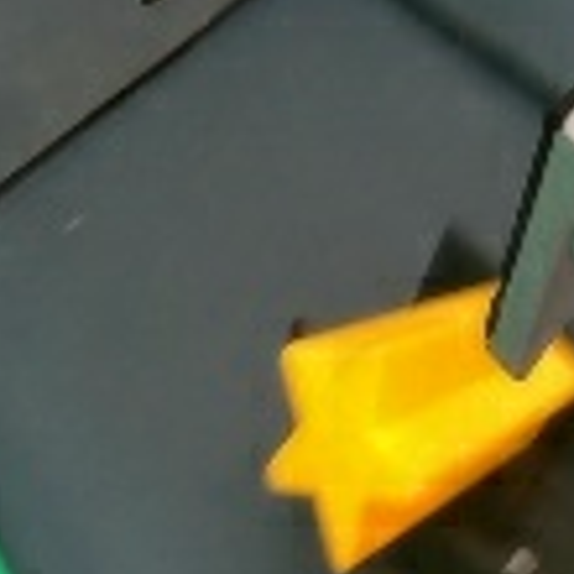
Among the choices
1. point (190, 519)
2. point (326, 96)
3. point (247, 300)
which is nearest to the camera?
point (190, 519)

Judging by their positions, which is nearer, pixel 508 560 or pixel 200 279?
pixel 508 560

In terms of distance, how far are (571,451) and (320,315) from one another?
0.127 metres

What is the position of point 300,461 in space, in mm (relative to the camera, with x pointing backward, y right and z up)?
(-254, 4, -41)

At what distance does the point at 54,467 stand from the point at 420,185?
0.221m

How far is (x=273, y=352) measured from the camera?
401 millimetres

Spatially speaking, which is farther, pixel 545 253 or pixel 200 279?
pixel 200 279

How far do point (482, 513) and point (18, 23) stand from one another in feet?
1.039

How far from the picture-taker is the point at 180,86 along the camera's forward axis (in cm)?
49.7

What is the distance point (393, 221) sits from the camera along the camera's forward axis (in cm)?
43.8

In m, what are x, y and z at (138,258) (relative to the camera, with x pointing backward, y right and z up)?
(-0.434, -0.079, 0.011)

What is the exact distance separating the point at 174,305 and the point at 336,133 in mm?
125

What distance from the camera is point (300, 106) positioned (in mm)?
484

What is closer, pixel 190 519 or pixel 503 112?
pixel 190 519

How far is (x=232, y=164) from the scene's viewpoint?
46.3 centimetres

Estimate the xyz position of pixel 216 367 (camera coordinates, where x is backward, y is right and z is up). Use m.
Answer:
(-0.398, -0.034, -0.029)

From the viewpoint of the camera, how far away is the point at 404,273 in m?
0.421

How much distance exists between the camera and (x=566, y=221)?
0.108 metres

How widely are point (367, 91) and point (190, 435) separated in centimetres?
19.9

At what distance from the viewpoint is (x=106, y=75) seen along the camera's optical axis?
482mm

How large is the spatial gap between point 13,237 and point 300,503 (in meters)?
0.198

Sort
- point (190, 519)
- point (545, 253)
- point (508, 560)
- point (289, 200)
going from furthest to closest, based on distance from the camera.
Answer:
point (289, 200), point (190, 519), point (508, 560), point (545, 253)

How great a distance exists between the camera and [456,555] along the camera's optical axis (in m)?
0.291
